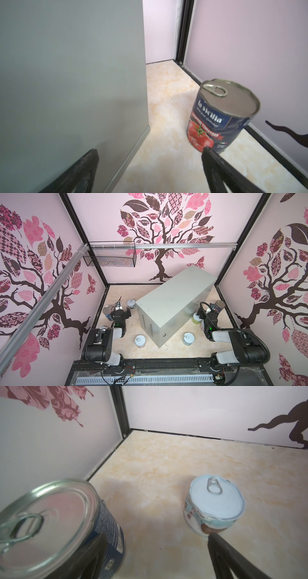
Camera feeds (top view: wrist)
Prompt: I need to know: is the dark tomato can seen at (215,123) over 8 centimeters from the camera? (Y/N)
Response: Y

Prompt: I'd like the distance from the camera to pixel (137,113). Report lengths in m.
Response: 0.165 meters

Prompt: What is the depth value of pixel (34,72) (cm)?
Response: 5.4 centimeters

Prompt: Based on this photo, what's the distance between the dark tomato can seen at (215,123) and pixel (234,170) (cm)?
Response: 8.8 centimeters

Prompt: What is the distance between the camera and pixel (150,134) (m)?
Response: 0.228 meters

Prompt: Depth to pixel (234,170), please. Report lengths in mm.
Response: 66 millimeters

